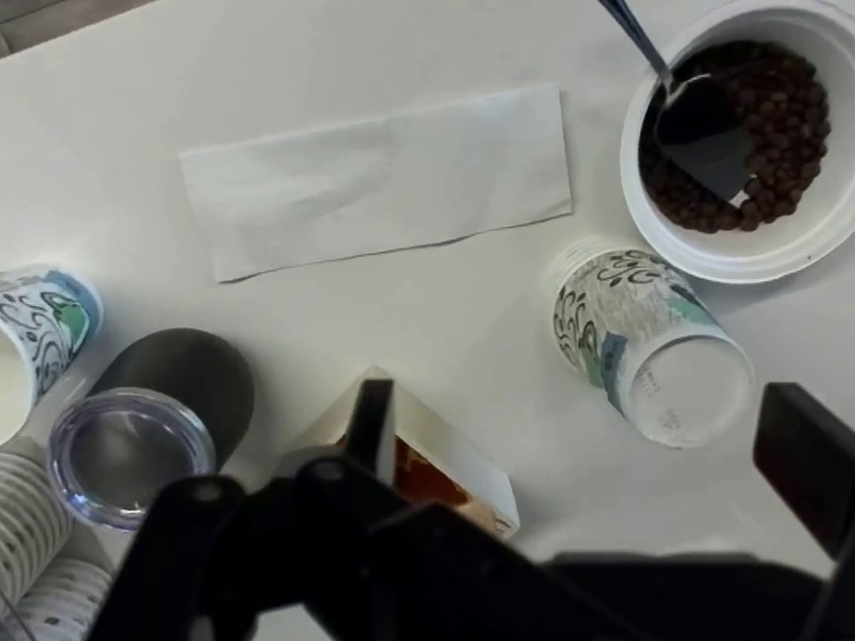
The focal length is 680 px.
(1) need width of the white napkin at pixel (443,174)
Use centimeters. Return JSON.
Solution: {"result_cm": 8.0}
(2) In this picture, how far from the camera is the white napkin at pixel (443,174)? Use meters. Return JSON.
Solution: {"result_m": 0.422}
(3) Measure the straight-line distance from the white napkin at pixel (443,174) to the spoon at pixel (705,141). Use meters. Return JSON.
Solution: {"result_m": 0.155}
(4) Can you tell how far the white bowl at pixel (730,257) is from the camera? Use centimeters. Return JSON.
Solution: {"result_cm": 41.5}
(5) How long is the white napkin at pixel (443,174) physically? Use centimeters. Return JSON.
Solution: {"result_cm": 23.3}
